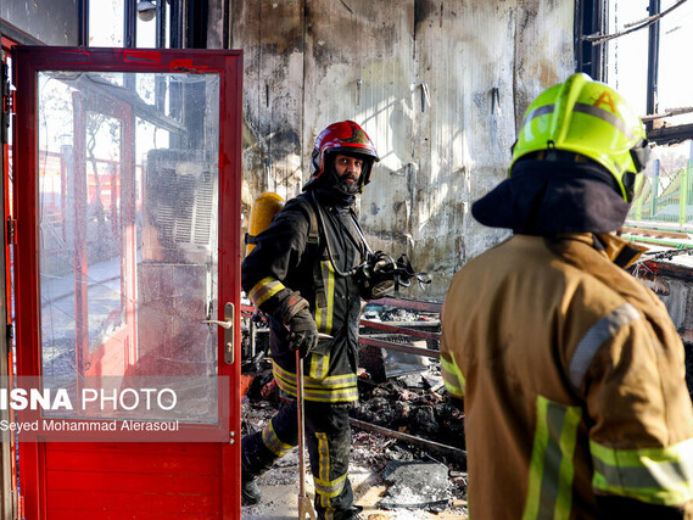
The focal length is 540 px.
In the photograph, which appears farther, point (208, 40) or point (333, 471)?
point (208, 40)

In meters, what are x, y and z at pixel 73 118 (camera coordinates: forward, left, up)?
(2.58, 1.30, 0.67)

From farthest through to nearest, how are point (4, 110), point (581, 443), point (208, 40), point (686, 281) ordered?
point (208, 40)
point (686, 281)
point (4, 110)
point (581, 443)

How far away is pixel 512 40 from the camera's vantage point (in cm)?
757

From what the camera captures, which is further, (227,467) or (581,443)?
(227,467)

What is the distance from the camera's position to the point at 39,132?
254 cm

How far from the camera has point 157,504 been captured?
2737mm

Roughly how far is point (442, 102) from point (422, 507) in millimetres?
5716

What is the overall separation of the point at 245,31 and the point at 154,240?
19.4 feet

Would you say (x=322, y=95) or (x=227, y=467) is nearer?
(x=227, y=467)

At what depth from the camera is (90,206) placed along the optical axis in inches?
102

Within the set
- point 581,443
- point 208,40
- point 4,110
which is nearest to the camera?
point 581,443

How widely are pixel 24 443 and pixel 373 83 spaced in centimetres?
632

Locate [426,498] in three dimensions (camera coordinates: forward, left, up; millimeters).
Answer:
(3548, -528, -1569)

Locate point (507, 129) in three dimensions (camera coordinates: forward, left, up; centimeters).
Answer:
(767, -229, 185)

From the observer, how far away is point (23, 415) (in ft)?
8.68

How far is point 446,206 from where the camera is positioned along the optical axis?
7.82 metres

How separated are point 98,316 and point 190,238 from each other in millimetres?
610

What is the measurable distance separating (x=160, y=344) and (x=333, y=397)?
988 millimetres

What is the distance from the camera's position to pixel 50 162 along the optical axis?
2566mm

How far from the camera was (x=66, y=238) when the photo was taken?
261cm

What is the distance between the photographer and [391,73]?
761 centimetres

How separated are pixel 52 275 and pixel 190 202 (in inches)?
29.8
